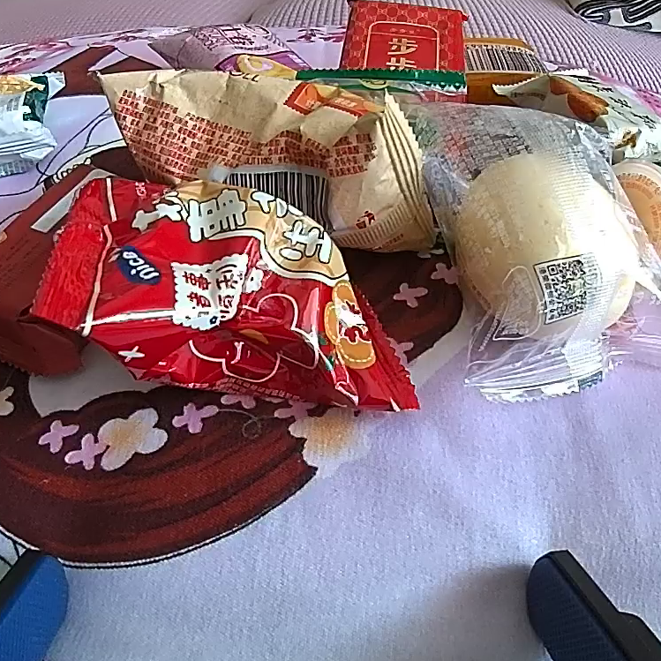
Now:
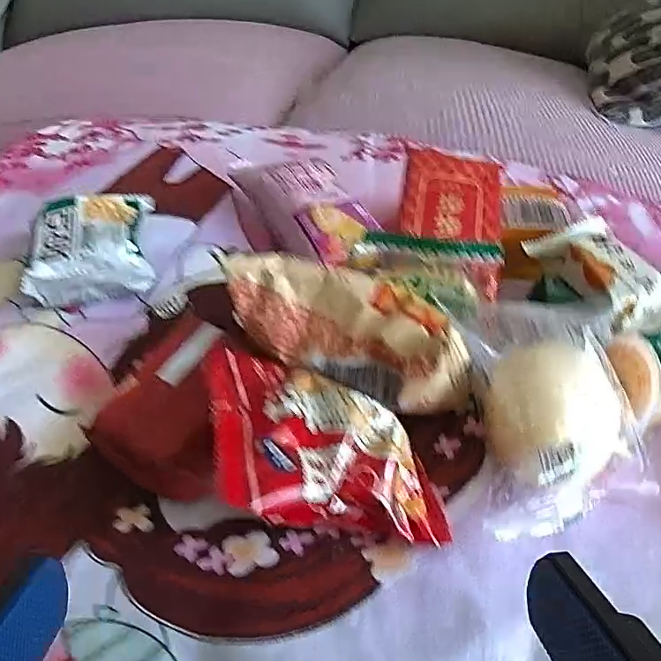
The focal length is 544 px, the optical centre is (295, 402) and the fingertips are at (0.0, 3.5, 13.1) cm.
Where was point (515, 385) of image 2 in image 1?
[494, 196]
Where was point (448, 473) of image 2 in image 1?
[411, 325]
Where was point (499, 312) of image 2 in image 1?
[465, 132]
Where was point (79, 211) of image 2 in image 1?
out of view
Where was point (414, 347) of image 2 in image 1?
[340, 131]
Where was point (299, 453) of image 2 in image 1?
[172, 264]
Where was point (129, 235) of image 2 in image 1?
[27, 101]
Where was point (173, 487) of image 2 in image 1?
[42, 360]
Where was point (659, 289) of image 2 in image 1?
out of view
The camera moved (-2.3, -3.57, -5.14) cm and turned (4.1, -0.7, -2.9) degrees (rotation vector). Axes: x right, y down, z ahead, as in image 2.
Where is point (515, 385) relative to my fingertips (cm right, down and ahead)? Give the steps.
Same point in image 1: (494, 196)
Lens distortion: too large to triangulate
Depth by eye ~ 17.9 cm
Right of the camera ~ 7.7 cm
Down from the camera ~ -0.6 cm
Offset = (right, down, depth) - fingertips = (7.7, -0.6, 17.9) - (0.0, 3.5, 13.1) = (7.7, -4.1, 4.8) cm
Is that point where the fingertips would close? no
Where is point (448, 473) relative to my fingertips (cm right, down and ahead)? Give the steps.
Same point in image 1: (411, 325)
Lens distortion: small
With the camera's turn undone = (411, 325) rotated by (-4.1, 0.7, 2.9) degrees = (420, 370)
Disparity in y = 370 - 473 = -103 px
Pixels from centre = 370 - 402 = -32 px
Depth = (focal length * move down - pixels from centre * move ahead) / disparity = (544 * (-3.57) - (-32) * (-5.14)) / (-103) = (-1942.08 - 164.48) / (-103) = -2106.56 / (-103) = 20.5 cm
Right of the camera ~ 6.0 cm
Down from the camera ~ 2.8 cm
Offset = (right, down, depth) - fingertips = (6.0, 2.8, 20.5) - (0.0, 3.5, 13.1) = (6.0, -0.7, 7.4) cm
Is that point where the fingertips would close? no
